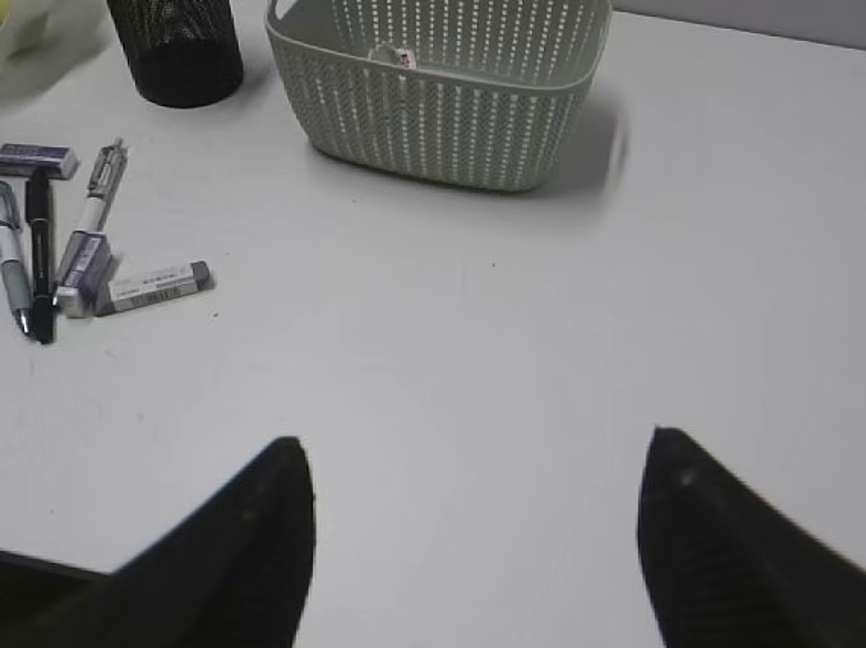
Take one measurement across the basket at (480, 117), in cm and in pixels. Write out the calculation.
True span ≈ 18.7 cm
Edges: (289, 95), (585, 95)
Span in the image = 585 - 289 = 296 px
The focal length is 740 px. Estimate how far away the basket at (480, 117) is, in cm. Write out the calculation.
Depth = focal length · true span / span in the image = 740 · 18.7 / 296 = 46.8 cm
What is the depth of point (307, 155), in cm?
51.7
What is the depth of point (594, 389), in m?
0.414
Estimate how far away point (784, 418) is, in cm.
41.1
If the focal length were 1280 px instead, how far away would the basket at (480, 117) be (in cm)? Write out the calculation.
Depth = focal length · true span / span in the image = 1280 · 18.7 / 296 = 80.9 cm
